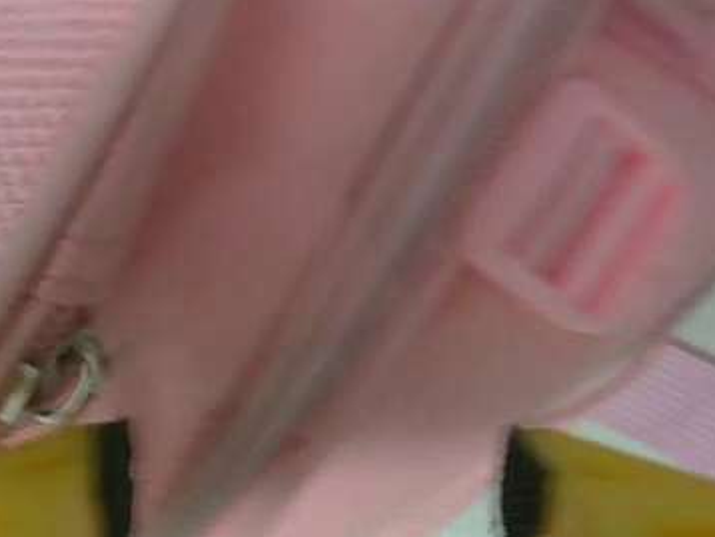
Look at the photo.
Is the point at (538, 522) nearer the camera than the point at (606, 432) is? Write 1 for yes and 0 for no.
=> 1
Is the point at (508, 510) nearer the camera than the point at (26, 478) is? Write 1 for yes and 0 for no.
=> 0
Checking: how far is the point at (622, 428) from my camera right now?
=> about 20.0 cm
